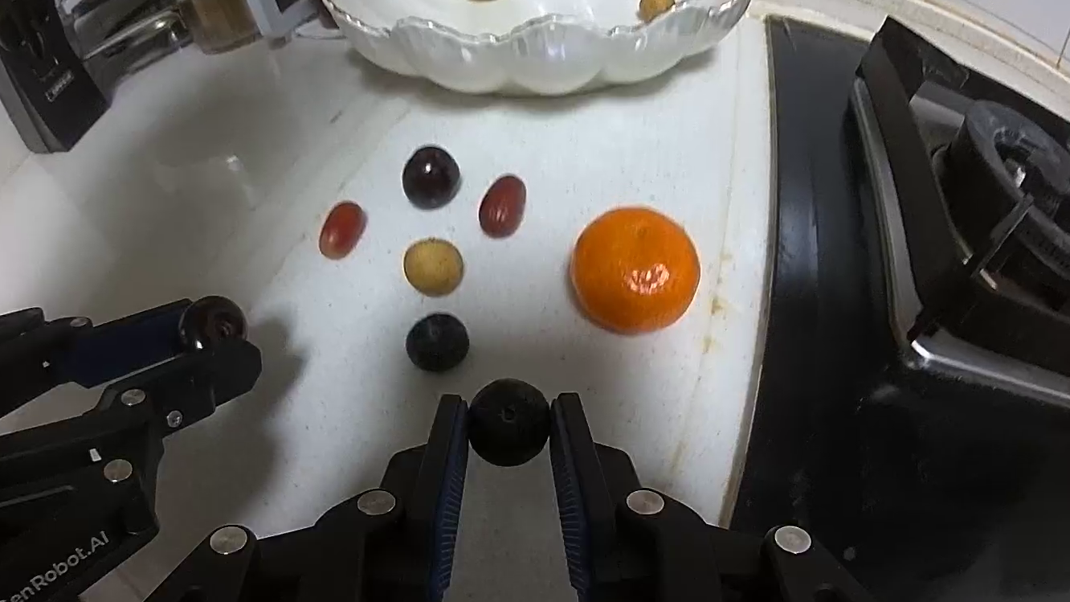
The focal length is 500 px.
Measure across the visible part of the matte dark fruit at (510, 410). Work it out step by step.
Physical size: about 2.3 cm
Endpoints: (505, 467), (513, 378)
Size in pixels = sqrt((513 - 505)^2 + (467 - 378)^2) = 89 px
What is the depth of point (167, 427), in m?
0.102
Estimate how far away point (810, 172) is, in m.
0.208
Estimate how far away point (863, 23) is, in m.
0.309
